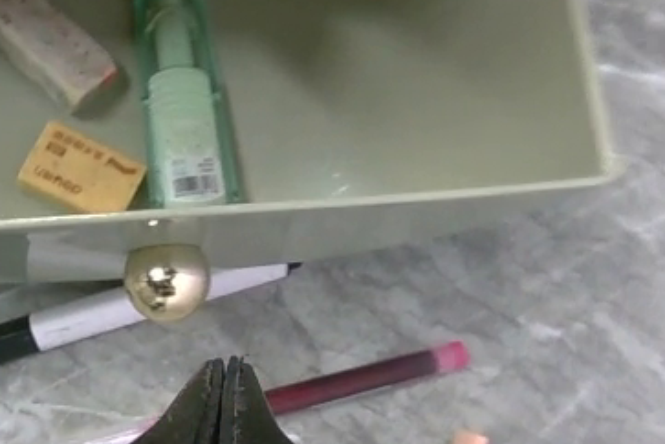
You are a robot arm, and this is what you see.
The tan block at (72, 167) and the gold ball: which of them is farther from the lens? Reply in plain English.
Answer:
For the tan block at (72, 167) versus the gold ball, the deeper object is the tan block.
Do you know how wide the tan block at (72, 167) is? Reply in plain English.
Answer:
The real width of the tan block at (72, 167) is roughly 2.1 cm.
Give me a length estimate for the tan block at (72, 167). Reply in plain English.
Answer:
At full length, the tan block at (72, 167) measures close to 3.2 cm.
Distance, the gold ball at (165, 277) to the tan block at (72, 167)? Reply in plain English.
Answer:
Taking depth into account, the gold ball at (165, 277) and the tan block at (72, 167) are 5.5 cm apart.
